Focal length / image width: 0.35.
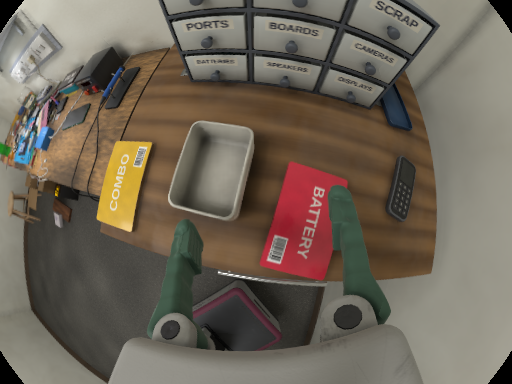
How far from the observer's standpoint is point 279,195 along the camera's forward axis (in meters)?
0.234

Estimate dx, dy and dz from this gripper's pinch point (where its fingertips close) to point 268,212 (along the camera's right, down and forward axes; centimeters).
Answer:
(1.2, 0.6, 9.6)

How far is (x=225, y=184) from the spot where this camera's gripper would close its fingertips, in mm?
113

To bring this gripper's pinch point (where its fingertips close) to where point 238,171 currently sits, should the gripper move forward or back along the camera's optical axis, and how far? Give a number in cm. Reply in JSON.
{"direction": "forward", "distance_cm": 10.3}

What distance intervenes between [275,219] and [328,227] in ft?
0.231

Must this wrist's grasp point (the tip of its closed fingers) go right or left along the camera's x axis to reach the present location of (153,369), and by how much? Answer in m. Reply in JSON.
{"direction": "left", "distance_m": 0.032}

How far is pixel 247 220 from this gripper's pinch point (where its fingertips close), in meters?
0.096

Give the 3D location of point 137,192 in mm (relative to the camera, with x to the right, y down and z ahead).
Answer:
(-173, 1, 227)

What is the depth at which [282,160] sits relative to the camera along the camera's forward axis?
243 millimetres

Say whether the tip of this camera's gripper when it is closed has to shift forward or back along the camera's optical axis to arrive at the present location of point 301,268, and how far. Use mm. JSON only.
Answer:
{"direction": "forward", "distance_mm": 74}

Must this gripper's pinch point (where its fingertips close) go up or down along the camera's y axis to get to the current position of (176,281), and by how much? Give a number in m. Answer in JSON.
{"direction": "down", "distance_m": 0.026}

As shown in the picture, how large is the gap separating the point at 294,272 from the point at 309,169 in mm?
135

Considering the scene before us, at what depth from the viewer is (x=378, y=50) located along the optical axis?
0.142m

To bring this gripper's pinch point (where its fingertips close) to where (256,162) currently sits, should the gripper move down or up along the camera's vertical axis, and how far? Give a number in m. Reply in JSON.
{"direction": "up", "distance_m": 0.060}

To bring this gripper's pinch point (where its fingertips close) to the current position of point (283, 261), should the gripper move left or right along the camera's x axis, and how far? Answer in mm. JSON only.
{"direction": "right", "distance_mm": 30}

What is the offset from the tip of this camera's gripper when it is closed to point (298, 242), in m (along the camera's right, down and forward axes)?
(0.049, 0.042, 0.081)

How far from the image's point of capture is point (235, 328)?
70.0 centimetres

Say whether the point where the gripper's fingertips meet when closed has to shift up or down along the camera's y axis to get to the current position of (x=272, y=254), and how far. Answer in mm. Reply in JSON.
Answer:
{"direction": "down", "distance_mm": 56}

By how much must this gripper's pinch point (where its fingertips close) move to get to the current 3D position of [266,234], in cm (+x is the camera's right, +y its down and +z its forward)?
(1.0, 3.3, 9.1)

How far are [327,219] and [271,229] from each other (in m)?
0.074
